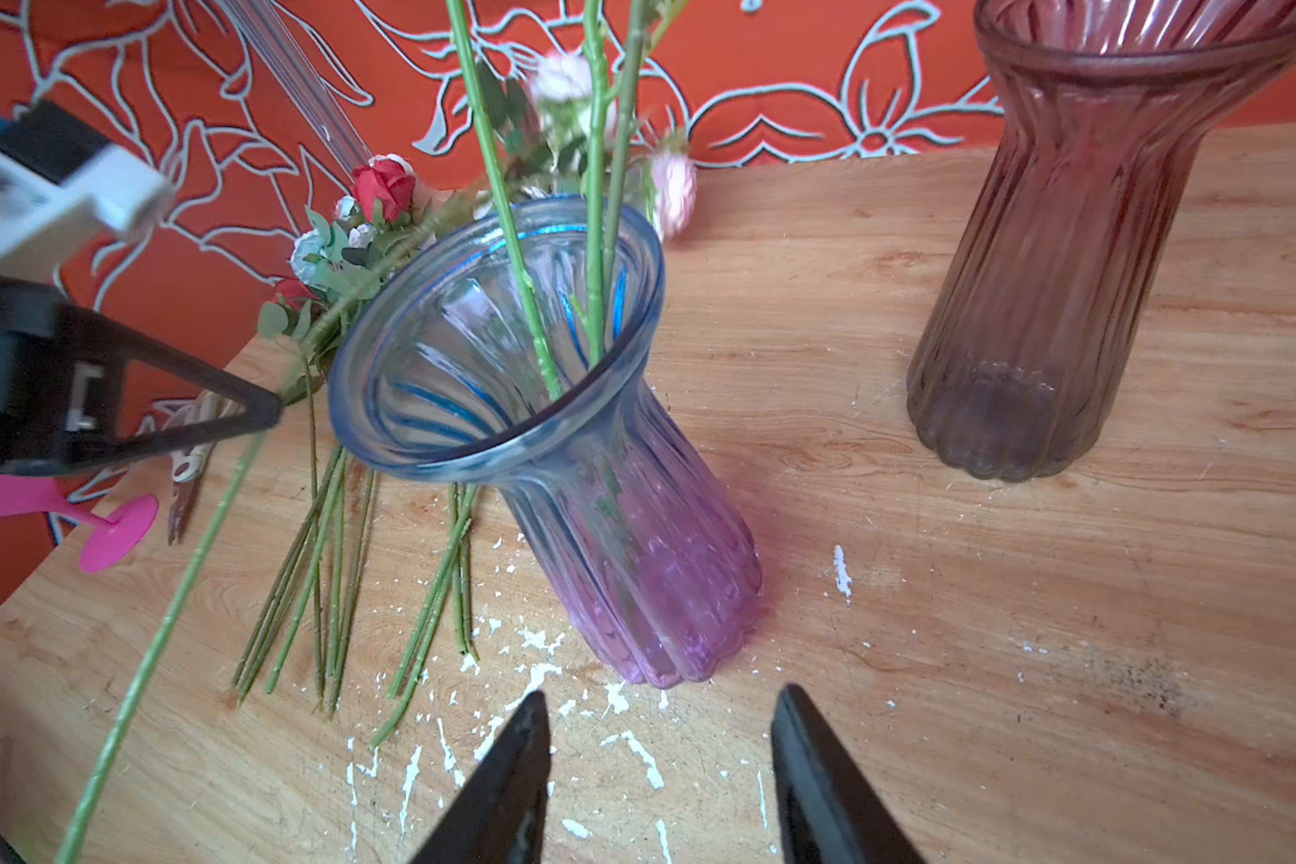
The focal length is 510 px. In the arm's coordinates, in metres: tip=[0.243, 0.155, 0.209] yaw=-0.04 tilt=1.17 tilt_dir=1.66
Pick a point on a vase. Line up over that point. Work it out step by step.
Vase: pixel (1123, 66)
Going straight down, the gripper lands at: (784, 812)
Offset right in the image ≈ 0.139 m
Offset up in the image ≈ 0.146 m
Image right, in the arm's axes = (cos(yaw), sin(yaw)) = (cos(-0.04), sin(-0.04)) = (0.999, -0.040)
Image up, in the arm's axes = (-sin(yaw), cos(yaw)) = (0.040, 0.999)
Move = offset right × image right + offset up × image up = 0.139 × (0.999, -0.040) + 0.146 × (0.040, 0.999) = (0.145, 0.140) m
Goal = tip + move = (0.243, 0.155) + (0.145, 0.140) = (0.388, 0.295) m
Distance to move = √(0.145² + 0.140²) = 0.202 m
Lined up already (within 0.02 m)? 0.202 ≥ 0.02, so no
